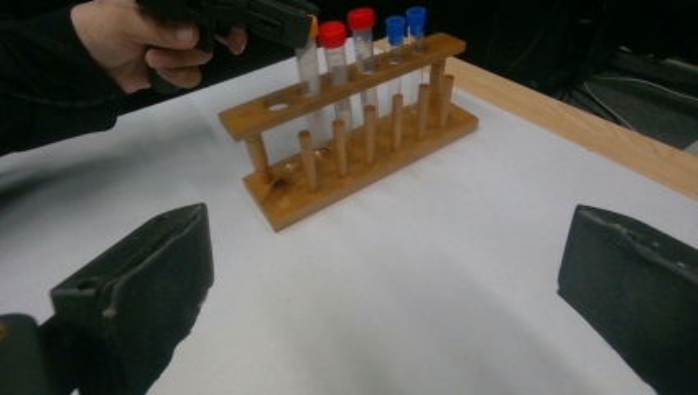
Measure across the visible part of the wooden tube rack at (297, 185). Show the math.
Real size ≈ 19.4 cm
Edge pixels: (253, 169), (450, 94)
Apparent size = sqrt((450 - 253)^2 + (169 - 94)^2) = 211 px
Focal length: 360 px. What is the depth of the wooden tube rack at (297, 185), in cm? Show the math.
Depth = focal length * real size / apparent size = 360 * 19.4 / 211 = 33.1 cm
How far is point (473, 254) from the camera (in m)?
0.272
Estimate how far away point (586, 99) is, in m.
1.535
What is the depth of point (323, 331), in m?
0.237
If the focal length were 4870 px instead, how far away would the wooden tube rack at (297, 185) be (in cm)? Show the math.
Depth = focal length * real size / apparent size = 4870 * 19.4 / 211 = 447.8 cm
